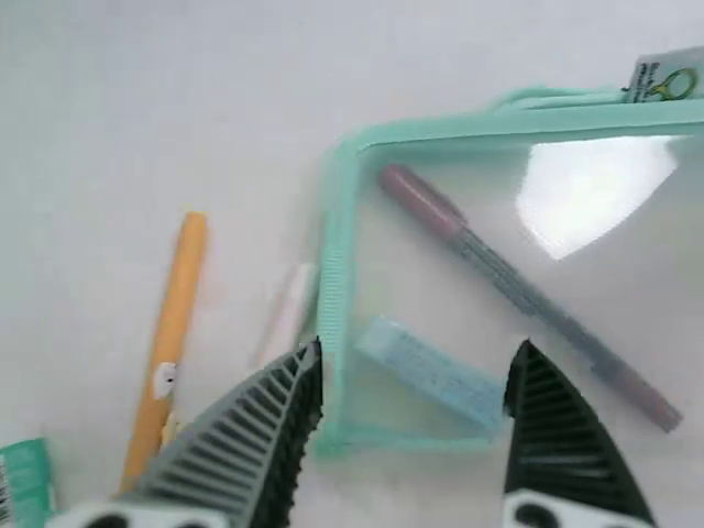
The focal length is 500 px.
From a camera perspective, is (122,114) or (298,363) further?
(122,114)

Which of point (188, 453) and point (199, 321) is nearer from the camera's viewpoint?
point (188, 453)

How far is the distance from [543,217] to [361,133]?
84mm

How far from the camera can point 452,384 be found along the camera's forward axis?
19.1 centimetres

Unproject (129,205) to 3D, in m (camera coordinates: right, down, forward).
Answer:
(-0.107, -0.029, 0.238)

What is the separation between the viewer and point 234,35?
258 mm

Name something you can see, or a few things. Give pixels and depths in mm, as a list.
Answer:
- small white stick [286,314]: 208 mm
- blue eraser [424,369]: 194 mm
- orange pencil [171,330]: 205 mm

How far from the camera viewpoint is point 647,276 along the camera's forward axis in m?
0.193

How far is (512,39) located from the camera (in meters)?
0.232

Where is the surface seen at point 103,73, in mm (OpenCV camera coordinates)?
(-132, -102, 264)

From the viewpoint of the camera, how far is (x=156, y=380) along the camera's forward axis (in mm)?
198

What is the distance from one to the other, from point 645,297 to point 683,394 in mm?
37

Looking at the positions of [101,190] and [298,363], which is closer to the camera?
[298,363]

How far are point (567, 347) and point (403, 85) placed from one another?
13.7 centimetres

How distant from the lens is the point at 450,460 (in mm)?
185

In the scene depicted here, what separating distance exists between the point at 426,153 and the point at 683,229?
0.350 feet

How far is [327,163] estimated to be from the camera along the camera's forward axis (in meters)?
0.229

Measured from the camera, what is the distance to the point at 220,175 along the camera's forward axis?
9.26 inches
